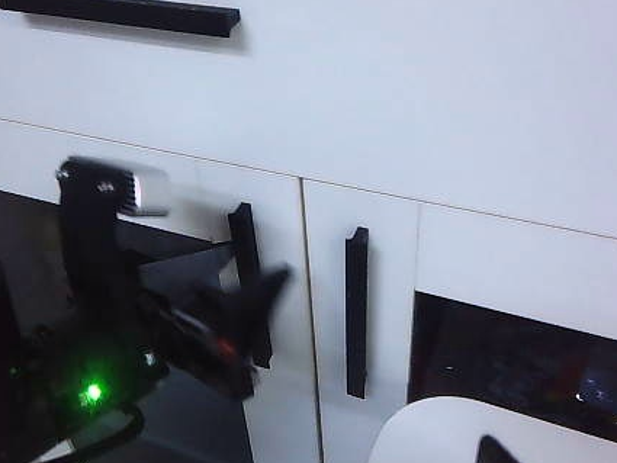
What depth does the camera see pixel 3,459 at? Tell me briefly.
Depth: 28.6 cm.
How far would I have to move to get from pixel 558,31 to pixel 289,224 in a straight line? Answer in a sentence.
It comes to 19.2 cm.
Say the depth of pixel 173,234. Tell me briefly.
46.0 cm, roughly.
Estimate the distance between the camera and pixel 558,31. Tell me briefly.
Roughly 27.5 cm.
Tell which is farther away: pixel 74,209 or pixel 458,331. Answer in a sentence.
My answer is pixel 458,331.
